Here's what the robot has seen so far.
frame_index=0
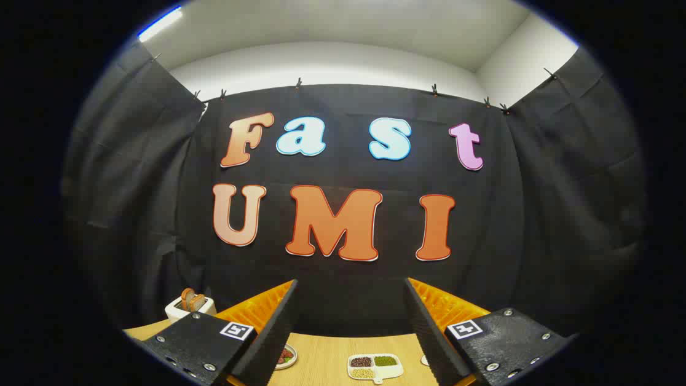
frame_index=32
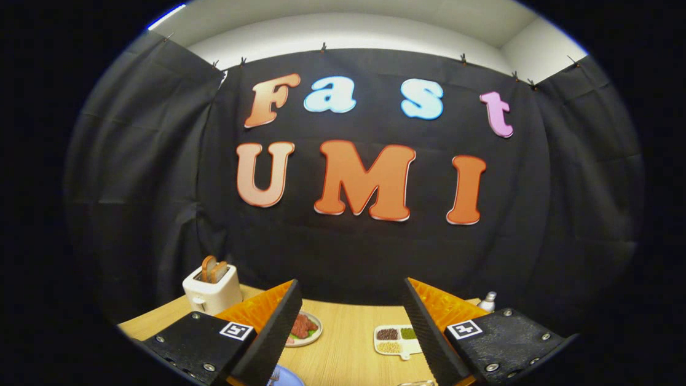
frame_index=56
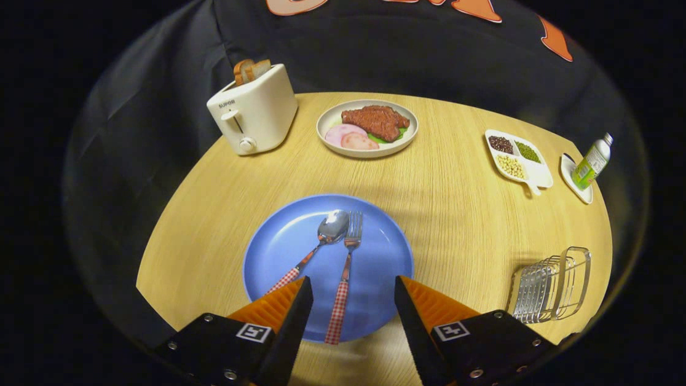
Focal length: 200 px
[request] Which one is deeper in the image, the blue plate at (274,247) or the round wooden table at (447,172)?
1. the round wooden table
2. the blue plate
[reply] 1
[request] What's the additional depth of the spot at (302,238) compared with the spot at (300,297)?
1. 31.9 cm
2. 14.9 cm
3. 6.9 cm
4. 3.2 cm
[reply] 2
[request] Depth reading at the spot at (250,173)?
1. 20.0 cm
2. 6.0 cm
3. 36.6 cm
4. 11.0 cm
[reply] 3
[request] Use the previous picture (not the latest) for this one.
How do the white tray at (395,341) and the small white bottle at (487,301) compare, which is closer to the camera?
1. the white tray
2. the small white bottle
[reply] 2
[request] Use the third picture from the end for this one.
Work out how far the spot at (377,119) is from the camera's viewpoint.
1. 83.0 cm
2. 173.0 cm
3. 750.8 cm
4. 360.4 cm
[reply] 1
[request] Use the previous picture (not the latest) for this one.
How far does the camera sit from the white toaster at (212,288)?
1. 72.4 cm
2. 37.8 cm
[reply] 2
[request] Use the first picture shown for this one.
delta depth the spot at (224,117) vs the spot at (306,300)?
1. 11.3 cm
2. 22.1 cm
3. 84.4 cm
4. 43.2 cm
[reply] 2
